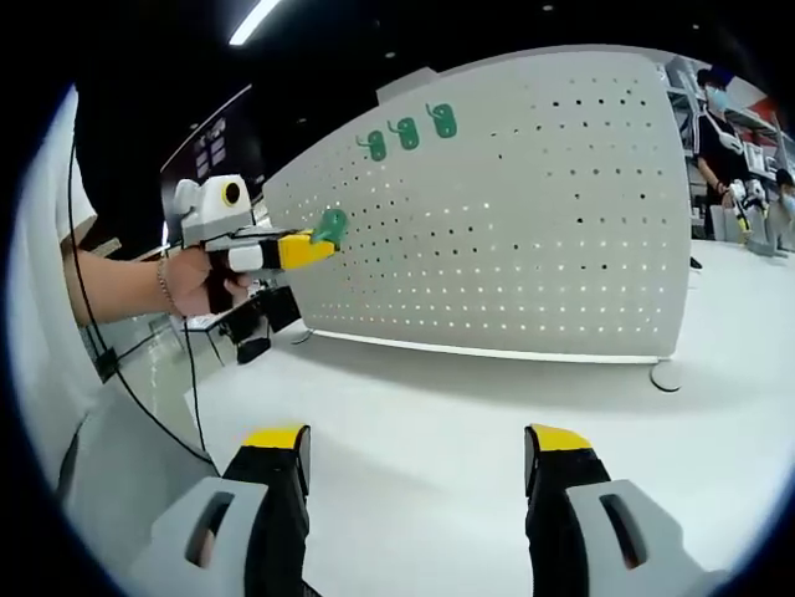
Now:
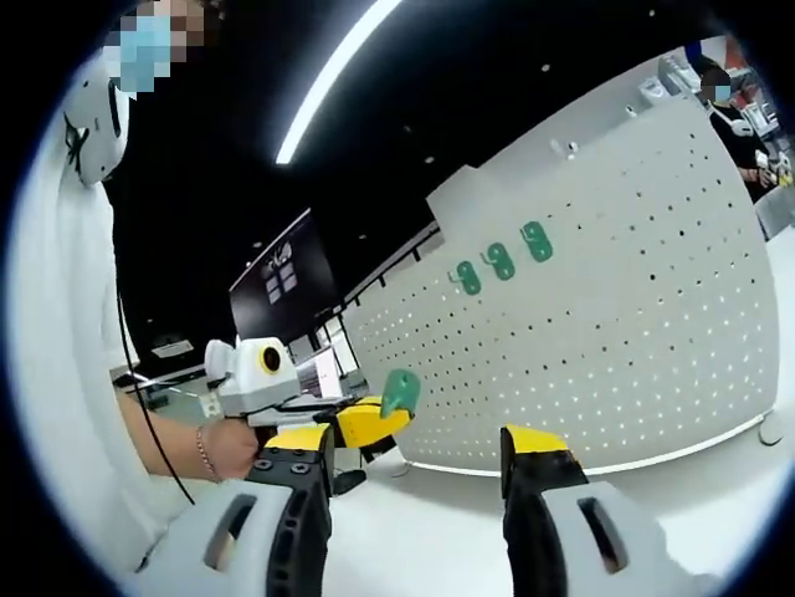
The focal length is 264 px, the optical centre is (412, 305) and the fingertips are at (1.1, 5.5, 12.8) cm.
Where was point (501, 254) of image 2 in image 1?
[409, 127]
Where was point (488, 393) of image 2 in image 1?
[381, 257]
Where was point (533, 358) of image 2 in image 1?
[428, 227]
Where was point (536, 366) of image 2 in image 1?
[426, 233]
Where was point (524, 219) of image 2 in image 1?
[437, 101]
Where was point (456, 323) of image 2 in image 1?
[359, 186]
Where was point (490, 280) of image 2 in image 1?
[395, 149]
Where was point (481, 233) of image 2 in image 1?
[396, 109]
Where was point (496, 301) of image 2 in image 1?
[397, 168]
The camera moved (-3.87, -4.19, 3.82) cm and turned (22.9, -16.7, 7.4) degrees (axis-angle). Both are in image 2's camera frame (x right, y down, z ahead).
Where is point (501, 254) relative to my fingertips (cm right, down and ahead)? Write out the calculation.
Same point in image 1: (409, 127)
Lens distortion: too large to triangulate
Depth by eye ≈ 29.3 cm
Right of the camera ≈ 10.4 cm
Down from the camera ≈ -6.0 cm
Offset = (right, down, depth) − fingertips = (10.4, -6.0, 29.3) − (1.1, 5.5, 12.8) = (9.3, -11.5, 16.5) cm
Between the fingers? no
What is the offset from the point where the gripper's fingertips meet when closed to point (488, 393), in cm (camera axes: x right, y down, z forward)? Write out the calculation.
Same point in image 1: (381, 257)
Lens distortion: too large to triangulate
Depth by eye ≈ 34.6 cm
Right of the camera ≈ 10.7 cm
Down from the camera ≈ 12.4 cm
Offset = (right, down, depth) − fingertips = (10.7, 12.4, 34.6) − (1.1, 5.5, 12.8) = (9.6, 6.9, 21.8) cm
Between the fingers? no
